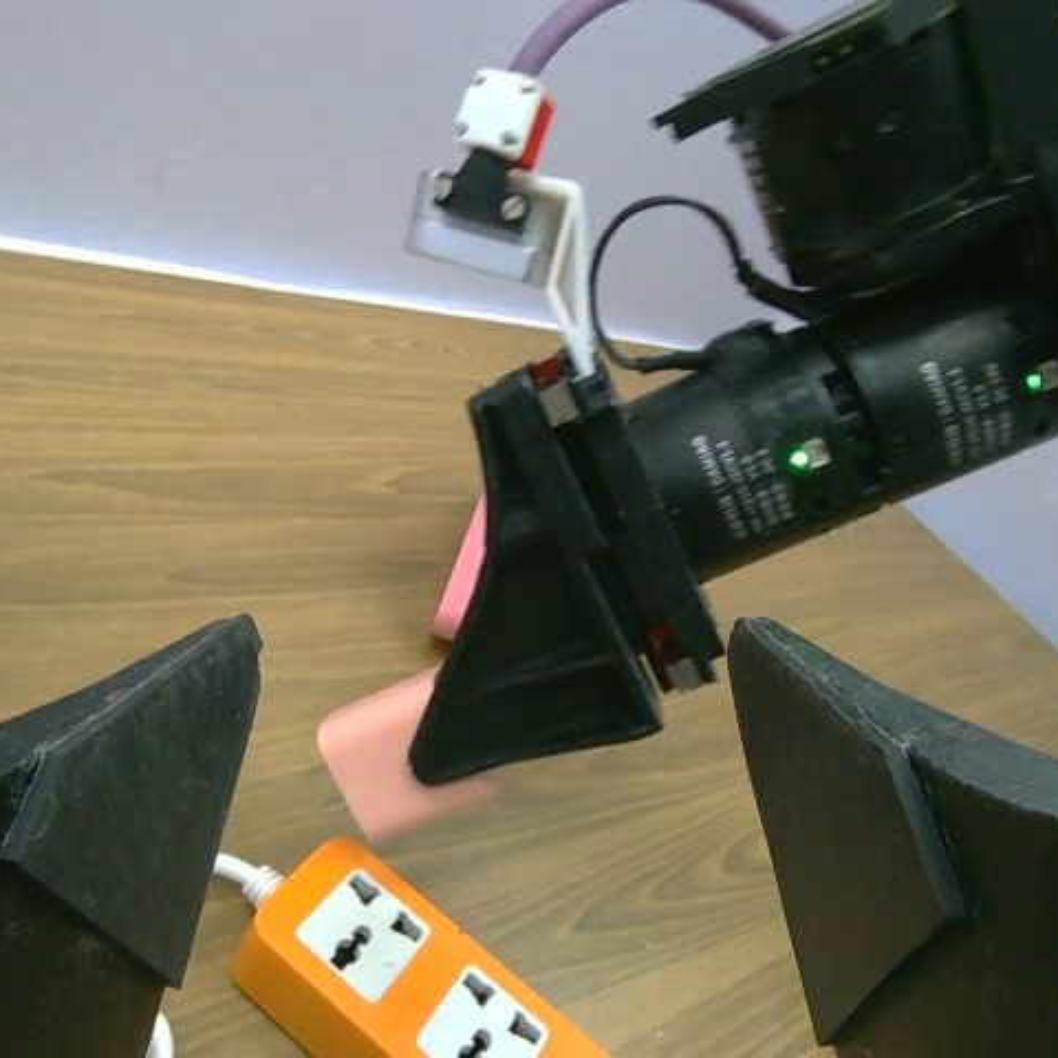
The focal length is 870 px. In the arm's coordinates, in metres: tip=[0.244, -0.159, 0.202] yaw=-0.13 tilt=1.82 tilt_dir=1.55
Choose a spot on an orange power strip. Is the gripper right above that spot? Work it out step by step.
Orange power strip: at (358, 968)
Going straight down, the gripper lands: below the image
Gap right in the image ≈ 0.016 m
Gap up in the image ≈ 0.028 m
Image right, in the arm's axes = (cos(yaw), sin(yaw)) = (cos(-0.13), sin(-0.13)) = (0.992, -0.130)
Image up, in the arm's axes = (-sin(yaw), cos(yaw)) = (0.130, 0.992)
Move = gap right × image right + gap up × image up = 0.016 × (0.992, -0.130) + 0.028 × (0.130, 0.992) = (0.020, 0.026) m
Target = tip + move = (0.244, -0.159) + (0.020, 0.026) = (0.264, -0.133) m
Length of the move = √(0.020² + 0.026²) = 0.033 m
Lined up (within 0.02 m)? 0.033 ≥ 0.02, so no
